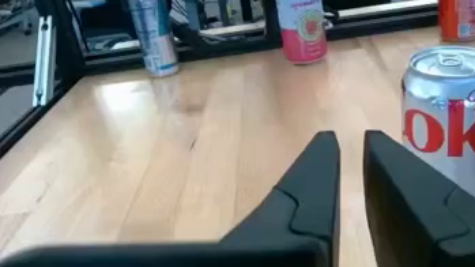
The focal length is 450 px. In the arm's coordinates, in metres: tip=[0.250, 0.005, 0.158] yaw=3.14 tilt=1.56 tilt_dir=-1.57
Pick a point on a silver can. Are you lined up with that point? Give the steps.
Silver can: at (451, 81)
Where the gripper would land, going straight down: below the picture
Offset right in the picture ≈ 0.070 m
Offset up in the picture ≈ 0.143 m
Picture right, in the arm's axes = (cos(yaw), sin(yaw)) = (cos(3.14), sin(3.14)) = (-1.000, 0.002)
Picture up, in the arm's axes = (-sin(yaw), cos(yaw)) = (-0.002, -1.000)
Move = offset right × picture right + offset up × picture up = 0.070 × (-1.000, 0.002) + 0.143 × (-0.002, -1.000) = (-0.070, -0.143) m
New position = tip + move = (0.250, 0.005) + (-0.070, -0.143) = (0.180, -0.138) m
Length of the move = √((-0.070)² + (-0.143)²) = 0.159 m
Lined up (within 0.02 m)? 0.159 ≥ 0.02, so no
